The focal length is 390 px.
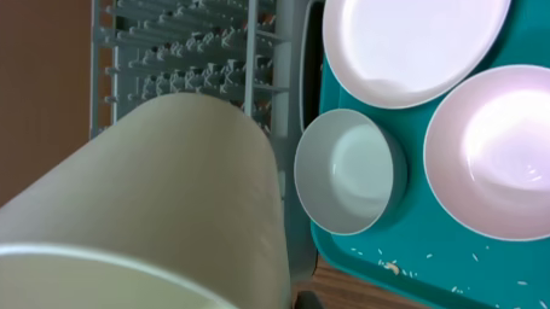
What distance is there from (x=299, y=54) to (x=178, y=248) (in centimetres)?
37.3

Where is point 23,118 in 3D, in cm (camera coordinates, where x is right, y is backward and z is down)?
(-53.0, -84.3, -7.5)

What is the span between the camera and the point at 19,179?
846mm

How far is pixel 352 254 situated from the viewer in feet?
1.347

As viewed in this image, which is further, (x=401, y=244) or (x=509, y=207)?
(x=401, y=244)

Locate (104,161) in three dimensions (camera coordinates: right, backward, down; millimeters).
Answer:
(-38, -88, 2)

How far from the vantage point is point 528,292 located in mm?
287

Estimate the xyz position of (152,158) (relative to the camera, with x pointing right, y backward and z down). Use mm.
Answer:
(-28, -90, 1)

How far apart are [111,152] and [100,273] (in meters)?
0.047

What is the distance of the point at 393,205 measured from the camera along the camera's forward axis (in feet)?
1.140

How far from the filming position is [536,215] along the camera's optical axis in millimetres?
272

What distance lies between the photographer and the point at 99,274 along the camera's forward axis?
11.8 cm

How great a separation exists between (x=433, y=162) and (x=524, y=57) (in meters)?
0.105

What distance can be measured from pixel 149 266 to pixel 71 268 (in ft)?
0.216

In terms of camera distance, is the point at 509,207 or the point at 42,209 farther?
the point at 509,207

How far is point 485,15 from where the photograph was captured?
0.312 meters

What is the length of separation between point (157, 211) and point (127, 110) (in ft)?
2.438

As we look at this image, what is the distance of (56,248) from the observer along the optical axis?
63mm

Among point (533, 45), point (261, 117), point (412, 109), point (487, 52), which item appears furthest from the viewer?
point (261, 117)

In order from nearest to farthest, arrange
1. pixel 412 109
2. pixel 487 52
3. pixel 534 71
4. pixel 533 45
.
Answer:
pixel 534 71 → pixel 533 45 → pixel 487 52 → pixel 412 109

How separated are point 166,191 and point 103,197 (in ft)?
0.038

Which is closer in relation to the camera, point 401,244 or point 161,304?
point 161,304

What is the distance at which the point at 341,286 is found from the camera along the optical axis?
0.426 meters
